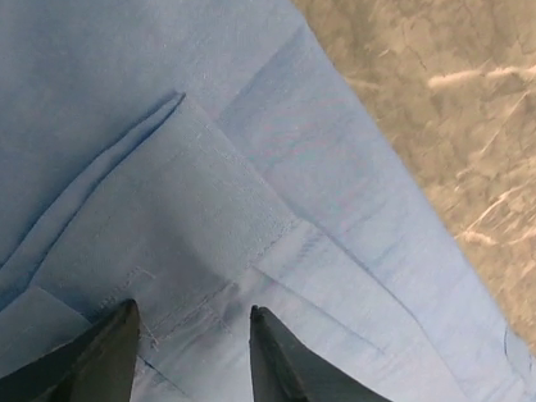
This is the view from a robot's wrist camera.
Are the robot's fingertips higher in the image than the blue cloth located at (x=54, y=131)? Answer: No.
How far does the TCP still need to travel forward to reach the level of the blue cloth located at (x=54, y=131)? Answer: Roughly 10 millimetres ahead of the tips.
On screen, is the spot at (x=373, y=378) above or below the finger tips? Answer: The spot at (x=373, y=378) appears below the finger tips in the picture.
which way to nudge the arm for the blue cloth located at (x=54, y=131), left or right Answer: Confirmed: left.
